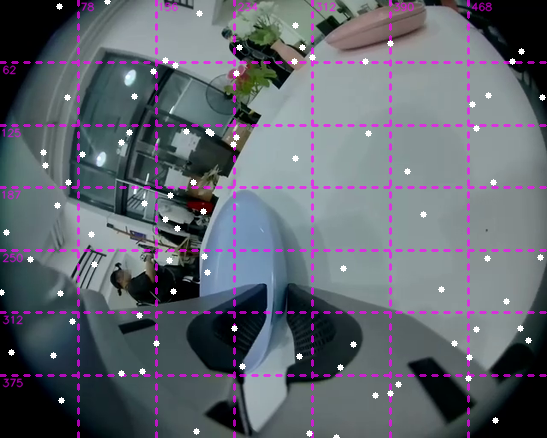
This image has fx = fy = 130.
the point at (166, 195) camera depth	8.7 feet
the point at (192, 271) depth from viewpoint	6.8 feet
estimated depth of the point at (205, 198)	10.8 feet
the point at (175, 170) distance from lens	8.3 feet
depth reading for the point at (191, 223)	10.2 feet
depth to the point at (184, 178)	9.0 feet
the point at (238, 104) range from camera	7.4 feet
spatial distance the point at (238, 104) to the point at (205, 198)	8.2 feet
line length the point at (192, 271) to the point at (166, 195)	7.0 feet
